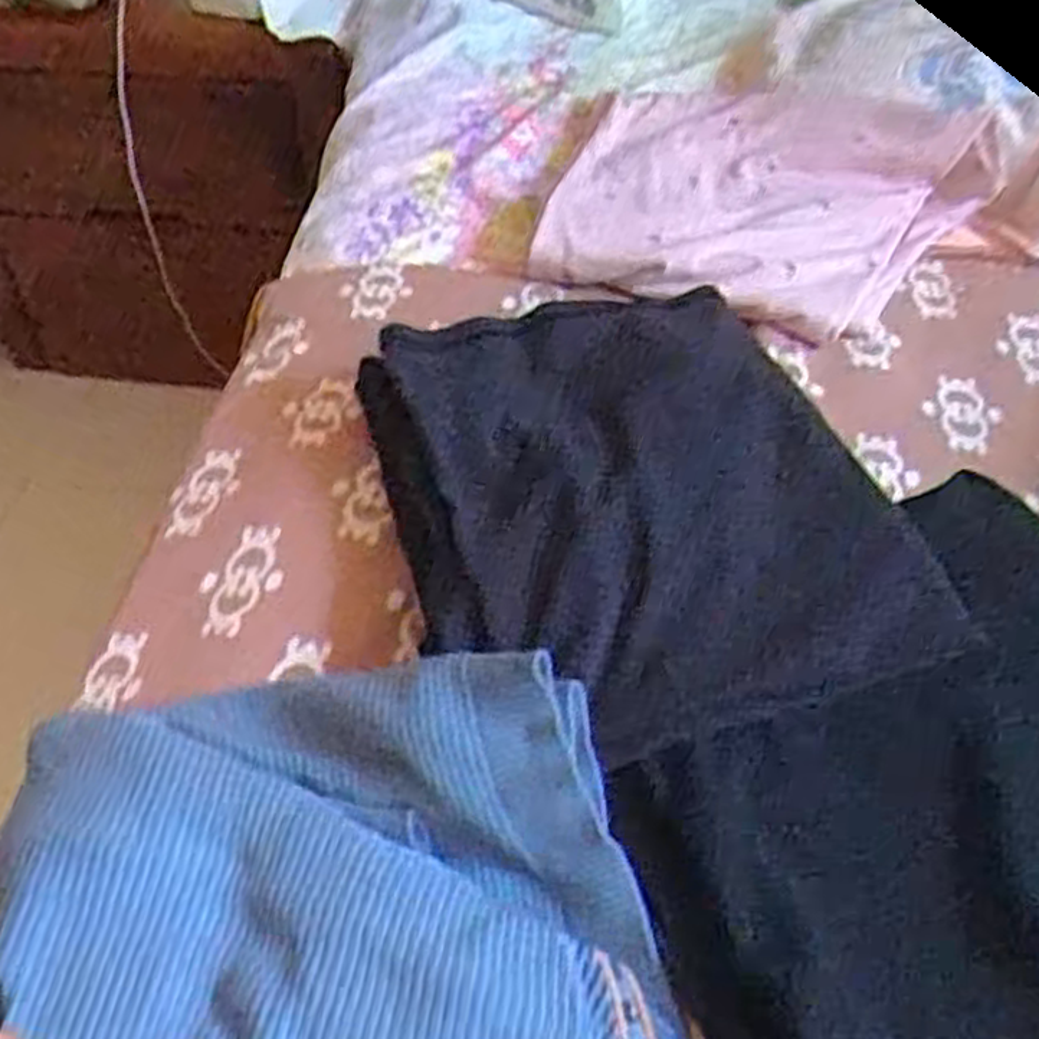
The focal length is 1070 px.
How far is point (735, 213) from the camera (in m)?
0.783
